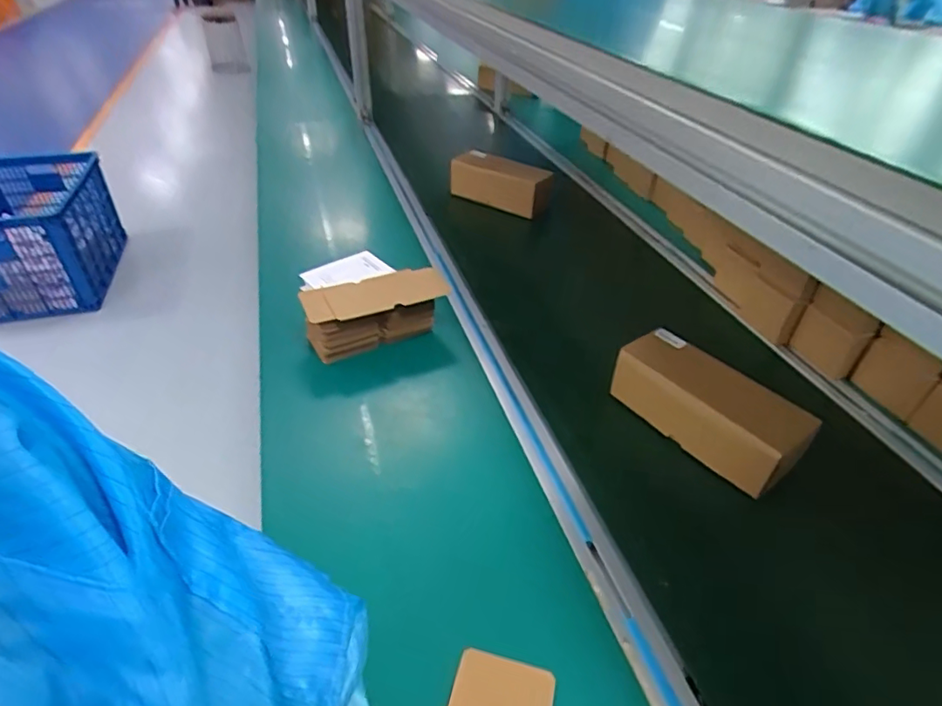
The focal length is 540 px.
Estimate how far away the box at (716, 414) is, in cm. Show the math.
Edges: (620, 348), (795, 464)
Actual span ≈ 26.2 cm
Span in pixels = √((795 − 620)² + (464 − 348)²) = 210 px
Distance = focal length × actual span / span in pixels = 540 × 26.2 / 210 = 67.4 cm
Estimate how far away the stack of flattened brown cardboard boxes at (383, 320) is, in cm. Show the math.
Edges: (305, 321), (449, 291)
Actual span ≈ 21.9 cm
Span in pixels = √((449 − 305)² + (321 − 291)²) = 147 px
Distance = focal length × actual span / span in pixels = 540 × 21.9 / 147 = 80.4 cm
